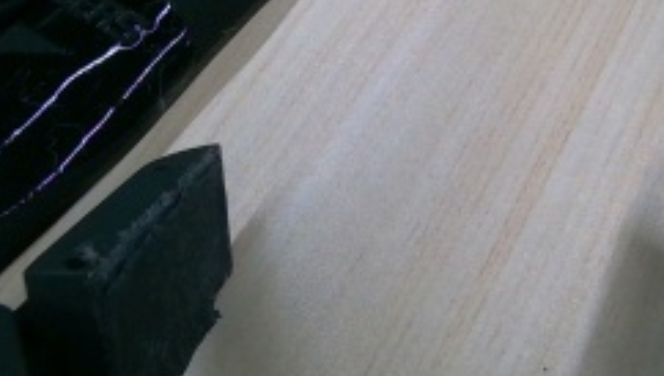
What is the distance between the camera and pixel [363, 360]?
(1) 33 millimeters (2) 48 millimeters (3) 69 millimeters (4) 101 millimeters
4
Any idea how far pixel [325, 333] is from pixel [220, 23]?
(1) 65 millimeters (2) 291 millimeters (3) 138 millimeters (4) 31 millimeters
1
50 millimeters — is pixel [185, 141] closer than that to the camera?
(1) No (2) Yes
1
